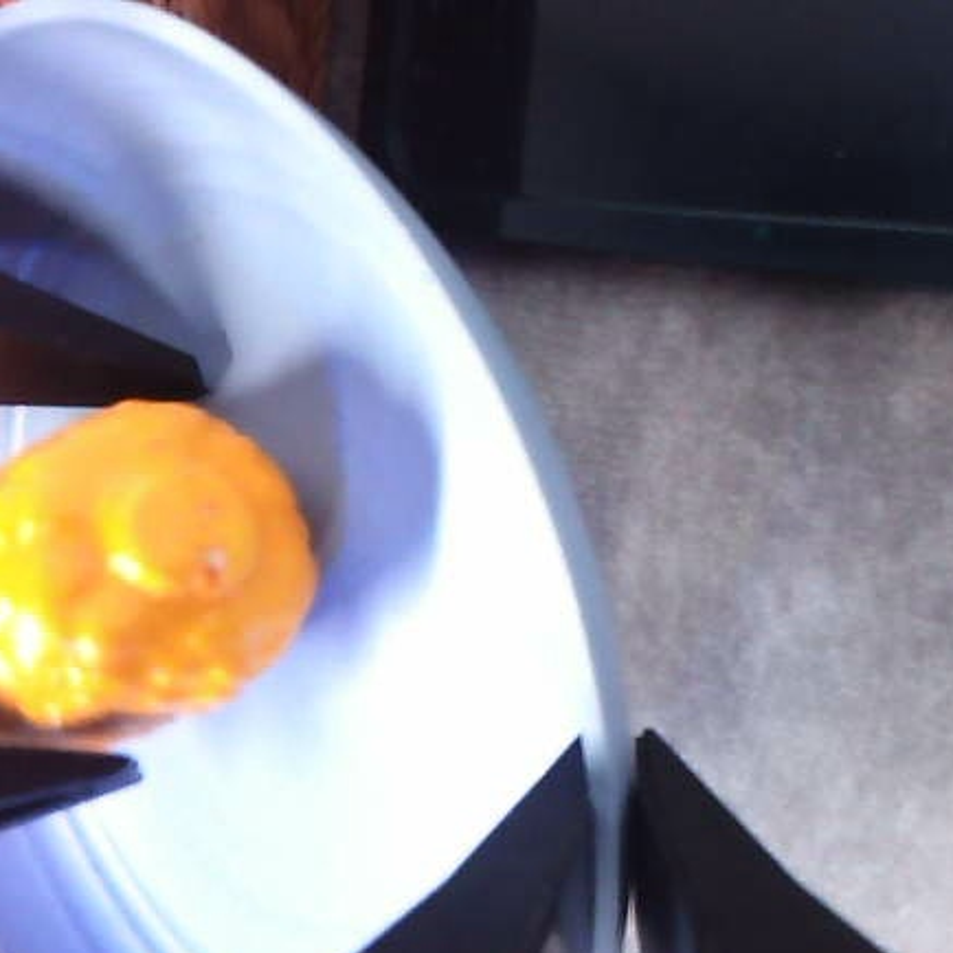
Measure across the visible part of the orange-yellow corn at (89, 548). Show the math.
True size ≈ 4.0 cm
Edges: (15, 460), (216, 701)
Size in pixels = sqrt((216 - 15)^2 + (701 - 460)^2) = 314 px
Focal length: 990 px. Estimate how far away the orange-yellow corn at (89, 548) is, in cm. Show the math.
Depth = focal length * true size / size in pixels = 990 * 4.0 / 314 = 12.6 cm
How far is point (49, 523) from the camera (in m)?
0.121
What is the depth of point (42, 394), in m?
0.150
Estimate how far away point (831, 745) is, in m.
0.205
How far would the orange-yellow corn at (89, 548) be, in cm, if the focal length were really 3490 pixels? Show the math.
Depth = focal length * true size / size in pixels = 3490 * 4.0 / 314 = 44.5 cm
